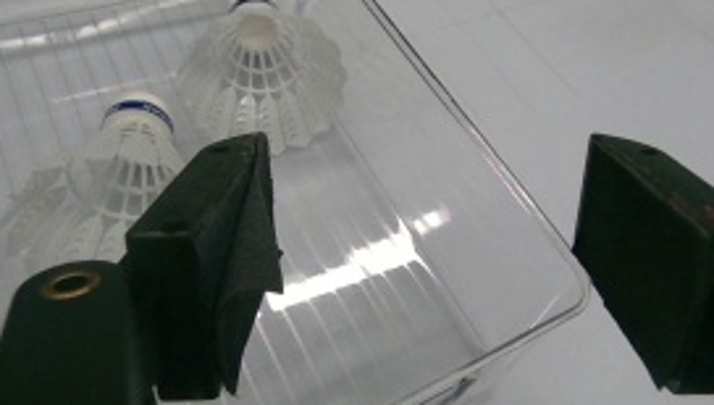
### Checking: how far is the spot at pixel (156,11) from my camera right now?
0.29 metres

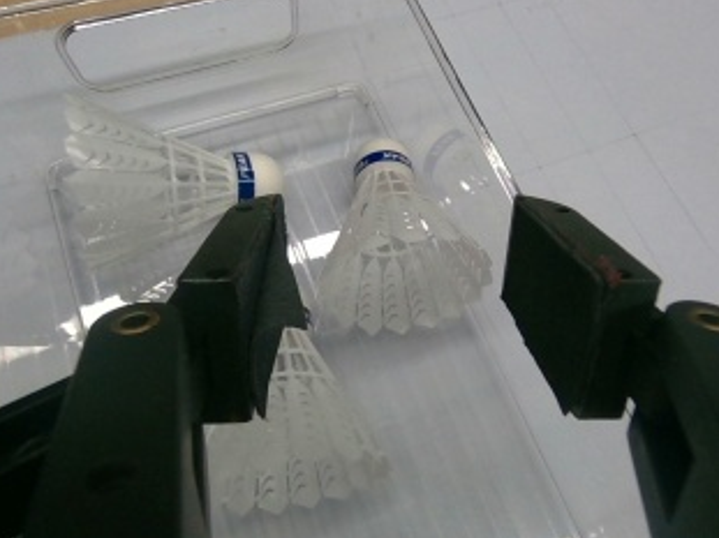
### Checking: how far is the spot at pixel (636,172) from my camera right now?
0.25 metres

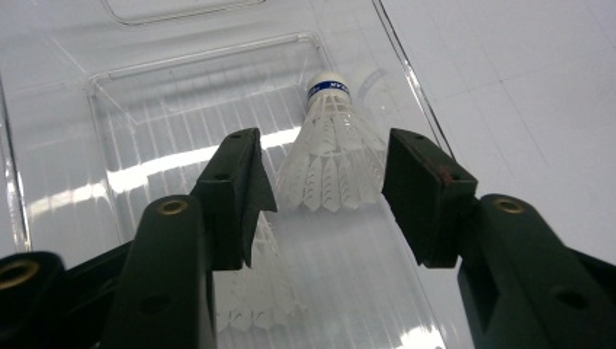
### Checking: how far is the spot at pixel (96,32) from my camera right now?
0.20 metres

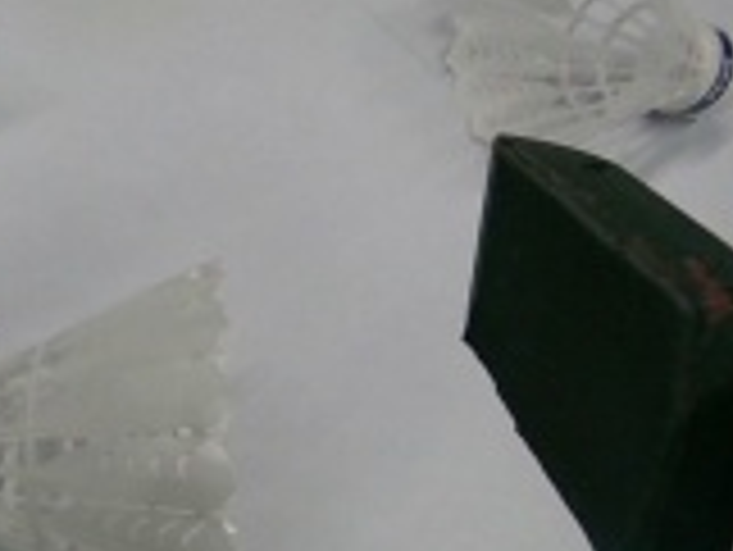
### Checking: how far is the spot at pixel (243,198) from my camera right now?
0.23 metres

